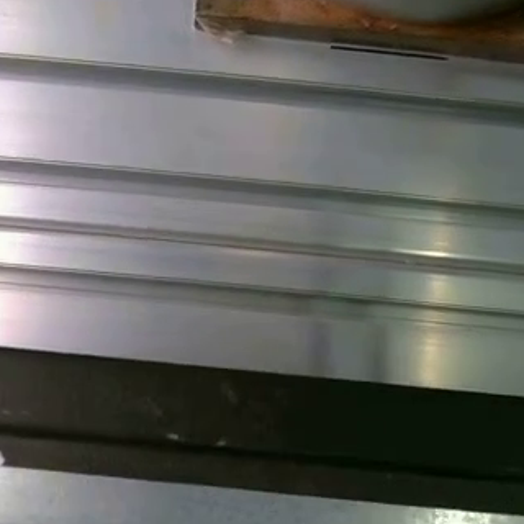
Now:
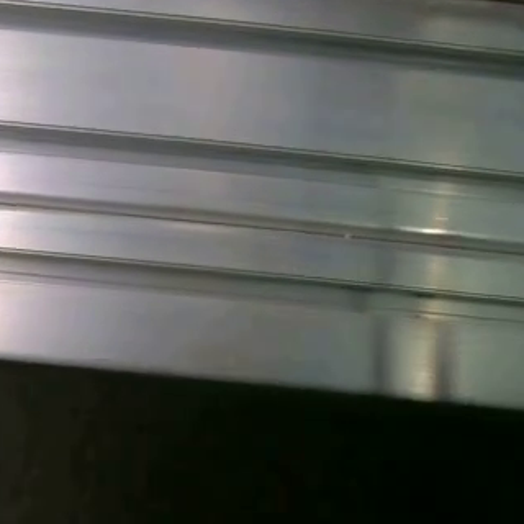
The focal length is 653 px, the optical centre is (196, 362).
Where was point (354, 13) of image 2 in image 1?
[414, 75]
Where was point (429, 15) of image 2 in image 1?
[477, 76]
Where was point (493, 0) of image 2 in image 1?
out of view
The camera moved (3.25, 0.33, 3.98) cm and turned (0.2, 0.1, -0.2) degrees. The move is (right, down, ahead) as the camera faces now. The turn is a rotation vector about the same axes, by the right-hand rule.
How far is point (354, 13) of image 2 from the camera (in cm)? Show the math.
In image 1: (414, 75)
Lens distortion: small
With the camera's turn undone = (414, 75) rotated by (-0.2, -0.1, 0.2) degrees = (413, 79)
Disparity in y = 79 − 13 = 66 px
Pixels from centre = 79 − 362 = -283 px
Depth = (focal length × move down − pixels from centre × move ahead) ÷ disparity = (653 × 0.33 − (-283) × 3.98) ÷ 66 = (215.49 − (-1126.34)) ÷ 66 = 1341.83 ÷ 66 = 20.3 cm
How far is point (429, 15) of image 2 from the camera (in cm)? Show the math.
In image 1: (477, 76)
Lens distortion: small
With the camera's turn undone = (477, 76) rotated by (-0.2, -0.1, 0.2) degrees = (476, 80)
Disparity in y = 80 − 15 = 65 px
Pixels from centre = 80 − 362 = -282 px
Depth = (focal length × move down − pixels from centre × move ahead) ÷ disparity = (653 × 0.33 − (-282) × 3.98) ÷ 65 = (215.49 − (-1122.36)) ÷ 65 = 1337.85 ÷ 65 = 20.6 cm
